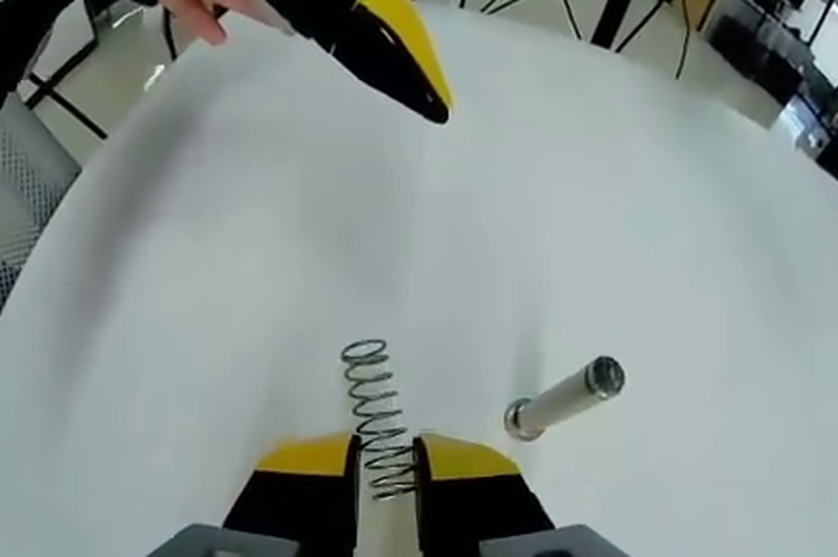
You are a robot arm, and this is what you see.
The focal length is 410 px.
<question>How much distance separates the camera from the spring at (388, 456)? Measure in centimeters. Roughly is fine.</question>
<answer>13 cm</answer>
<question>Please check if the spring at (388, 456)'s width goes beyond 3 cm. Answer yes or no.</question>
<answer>no</answer>
